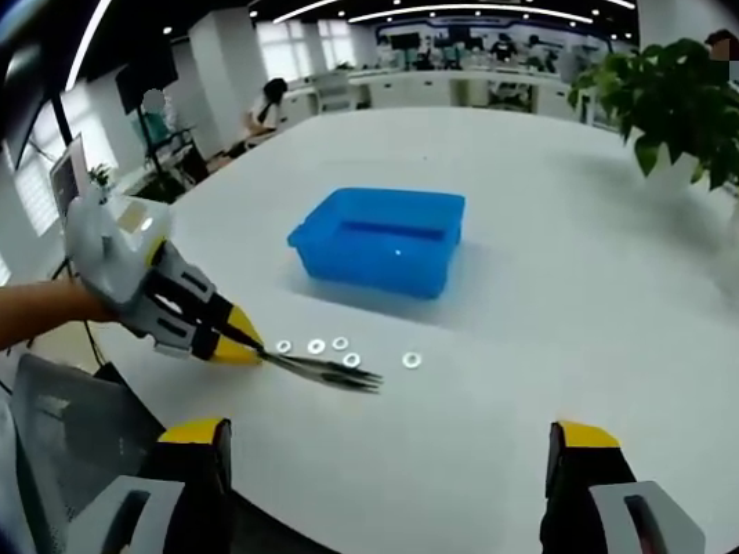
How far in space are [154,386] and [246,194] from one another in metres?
0.445

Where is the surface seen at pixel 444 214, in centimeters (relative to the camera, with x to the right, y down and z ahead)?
(8.6, -7.2, 32.6)

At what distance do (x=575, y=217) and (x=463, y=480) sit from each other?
0.364 meters

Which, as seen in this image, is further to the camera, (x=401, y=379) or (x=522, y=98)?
(x=522, y=98)

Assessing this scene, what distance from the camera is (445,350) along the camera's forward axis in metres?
0.233

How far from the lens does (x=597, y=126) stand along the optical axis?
5.387 feet

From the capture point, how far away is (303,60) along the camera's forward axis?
15.259ft

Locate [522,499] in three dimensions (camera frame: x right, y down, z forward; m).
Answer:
(0.098, 0.147, 0.131)

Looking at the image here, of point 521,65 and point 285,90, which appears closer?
point 285,90

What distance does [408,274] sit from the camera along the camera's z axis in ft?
0.865

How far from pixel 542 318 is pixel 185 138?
9.288 feet

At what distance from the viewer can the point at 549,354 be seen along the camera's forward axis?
0.674ft

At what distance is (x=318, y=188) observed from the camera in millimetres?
513

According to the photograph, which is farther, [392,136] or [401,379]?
[392,136]

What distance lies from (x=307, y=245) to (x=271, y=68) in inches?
228.17

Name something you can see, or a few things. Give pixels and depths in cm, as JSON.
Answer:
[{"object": "tweezers", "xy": [326, 368], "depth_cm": 24.0}, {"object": "container", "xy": [380, 241], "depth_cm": 35.3}]

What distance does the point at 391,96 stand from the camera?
238.1cm

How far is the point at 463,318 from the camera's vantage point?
9.92 inches
